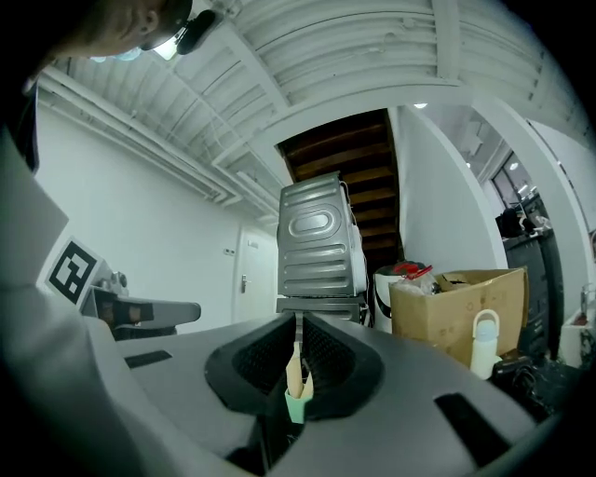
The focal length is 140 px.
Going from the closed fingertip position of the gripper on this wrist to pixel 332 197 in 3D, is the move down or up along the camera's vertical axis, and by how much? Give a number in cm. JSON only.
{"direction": "up", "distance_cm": 33.9}

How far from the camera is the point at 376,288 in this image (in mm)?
1319

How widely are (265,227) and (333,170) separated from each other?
1.98 m

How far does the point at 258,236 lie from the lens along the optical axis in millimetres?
2832

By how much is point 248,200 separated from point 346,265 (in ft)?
7.09

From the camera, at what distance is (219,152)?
5.093 feet

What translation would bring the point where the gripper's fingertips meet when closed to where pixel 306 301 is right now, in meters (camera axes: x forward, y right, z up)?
(0.658, 0.053, -0.292)

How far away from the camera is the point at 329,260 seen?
780 millimetres

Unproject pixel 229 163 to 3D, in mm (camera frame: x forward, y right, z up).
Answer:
(1570, -889, 996)

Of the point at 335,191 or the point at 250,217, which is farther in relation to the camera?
the point at 250,217

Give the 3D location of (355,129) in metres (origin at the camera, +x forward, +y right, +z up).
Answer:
(1.214, 0.604, 1.185)

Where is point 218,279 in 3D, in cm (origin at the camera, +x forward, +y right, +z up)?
(194.6, -123.0, -59.9)

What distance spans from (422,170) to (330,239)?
1.21 m

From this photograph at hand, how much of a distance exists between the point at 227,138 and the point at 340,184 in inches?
59.21

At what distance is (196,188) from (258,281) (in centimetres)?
194.5

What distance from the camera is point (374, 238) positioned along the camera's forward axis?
7.004 feet

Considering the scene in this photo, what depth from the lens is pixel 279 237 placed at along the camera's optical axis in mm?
969

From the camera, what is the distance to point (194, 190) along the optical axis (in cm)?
173.0

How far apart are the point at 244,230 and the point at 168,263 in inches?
54.72

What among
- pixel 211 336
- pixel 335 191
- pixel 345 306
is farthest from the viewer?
pixel 335 191

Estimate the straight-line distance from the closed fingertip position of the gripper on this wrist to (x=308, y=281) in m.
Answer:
0.71

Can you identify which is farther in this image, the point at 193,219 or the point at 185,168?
the point at 193,219

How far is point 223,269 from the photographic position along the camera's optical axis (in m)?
2.04

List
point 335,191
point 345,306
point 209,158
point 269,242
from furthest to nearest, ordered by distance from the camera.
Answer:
point 269,242
point 209,158
point 335,191
point 345,306

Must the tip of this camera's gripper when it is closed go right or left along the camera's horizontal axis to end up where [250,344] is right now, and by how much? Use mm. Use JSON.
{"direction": "left", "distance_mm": 19}

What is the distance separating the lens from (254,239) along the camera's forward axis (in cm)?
272.3

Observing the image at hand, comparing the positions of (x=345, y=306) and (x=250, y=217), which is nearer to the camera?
(x=345, y=306)
